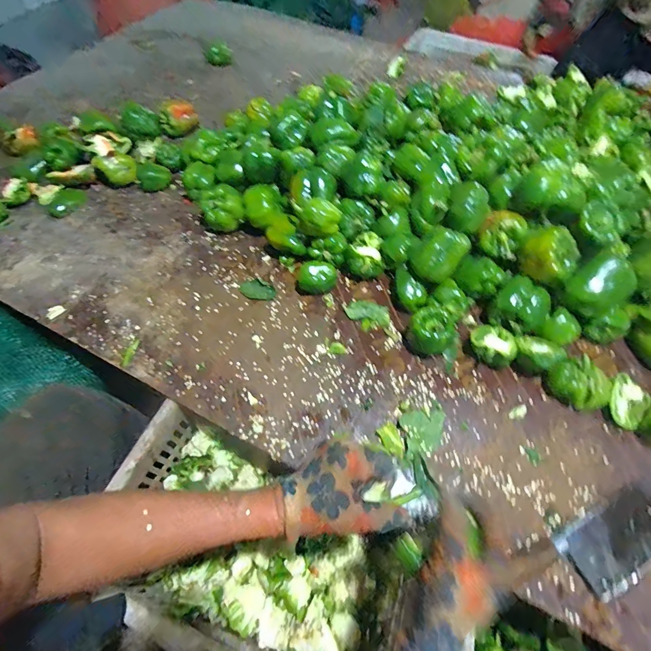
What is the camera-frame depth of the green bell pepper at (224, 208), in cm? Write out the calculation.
Edge pixels: (221, 183), (221, 233)
Physical size parallel to the image plane ≈ 8.9 cm
Apparent size = 233 − 183 = 50 px
Focal length ≈ 350 px
Distance = focal length × physical size ÷ apparent size = 350 × 8.9 ÷ 50 = 62.3 cm
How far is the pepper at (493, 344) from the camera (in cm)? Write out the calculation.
Edge pixels: (470, 345), (517, 345)
Physical size parallel to the image plane ≈ 7.2 cm
Apparent size = 517 − 470 = 47 px
Distance = focal length × physical size ÷ apparent size = 350 × 7.2 ÷ 47 = 53.6 cm
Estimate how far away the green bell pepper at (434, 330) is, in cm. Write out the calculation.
Edge pixels: (403, 334), (457, 334)
Physical size parallel to the image plane ≈ 8.2 cm
Apparent size = 457 − 403 = 54 px
Distance = focal length × physical size ÷ apparent size = 350 × 8.2 ÷ 54 = 53.1 cm
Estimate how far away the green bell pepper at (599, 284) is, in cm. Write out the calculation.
Edge pixels: (569, 308), (629, 261)
Physical size parallel to the image plane ≈ 10.8 cm
Apparent size = √((629 − 569)² + (308 − 261)²) = 76 px
Distance = focal length × physical size ÷ apparent size = 350 × 10.8 ÷ 76 = 49.7 cm
